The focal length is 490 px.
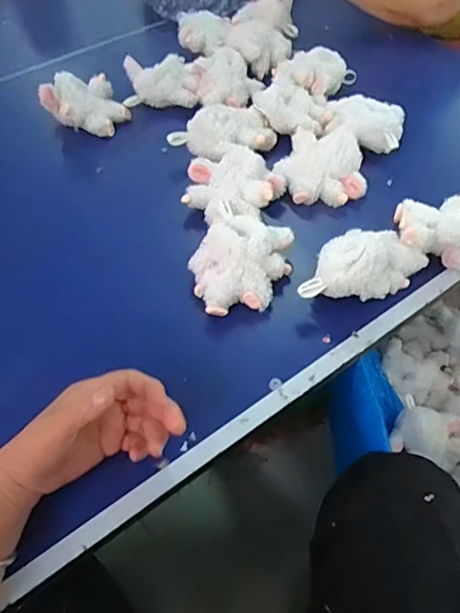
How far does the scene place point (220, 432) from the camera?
0.460 metres

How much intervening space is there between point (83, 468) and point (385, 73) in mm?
785

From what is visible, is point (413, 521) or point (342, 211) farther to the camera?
point (342, 211)

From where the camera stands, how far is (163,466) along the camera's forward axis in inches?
17.51

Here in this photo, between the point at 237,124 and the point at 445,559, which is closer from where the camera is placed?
the point at 445,559

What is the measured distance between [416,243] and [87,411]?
1.215 feet

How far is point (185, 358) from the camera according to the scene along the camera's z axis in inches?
20.09

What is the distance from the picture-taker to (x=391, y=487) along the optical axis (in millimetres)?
485

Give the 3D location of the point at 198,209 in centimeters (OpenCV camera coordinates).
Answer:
(-3.9, -12.2, 61.9)

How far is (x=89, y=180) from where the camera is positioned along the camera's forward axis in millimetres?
710

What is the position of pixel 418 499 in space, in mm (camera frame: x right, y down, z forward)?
(182, 185, 469)

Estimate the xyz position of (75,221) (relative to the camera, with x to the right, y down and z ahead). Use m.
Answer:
(-0.207, -0.115, 0.671)

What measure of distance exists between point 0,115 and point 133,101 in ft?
0.693

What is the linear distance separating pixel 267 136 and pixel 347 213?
15.8cm

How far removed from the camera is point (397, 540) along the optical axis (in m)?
0.461

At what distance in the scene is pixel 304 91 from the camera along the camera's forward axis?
709 millimetres

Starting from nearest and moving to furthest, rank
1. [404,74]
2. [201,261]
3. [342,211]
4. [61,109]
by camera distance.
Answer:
[201,261]
[342,211]
[61,109]
[404,74]

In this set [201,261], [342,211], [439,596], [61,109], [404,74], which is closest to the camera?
[439,596]

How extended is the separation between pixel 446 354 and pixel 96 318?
60.9 cm

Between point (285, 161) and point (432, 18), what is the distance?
44.2 cm

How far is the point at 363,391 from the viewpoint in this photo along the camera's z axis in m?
0.741

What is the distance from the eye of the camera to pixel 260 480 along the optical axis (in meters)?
0.981

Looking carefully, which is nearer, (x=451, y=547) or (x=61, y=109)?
(x=451, y=547)
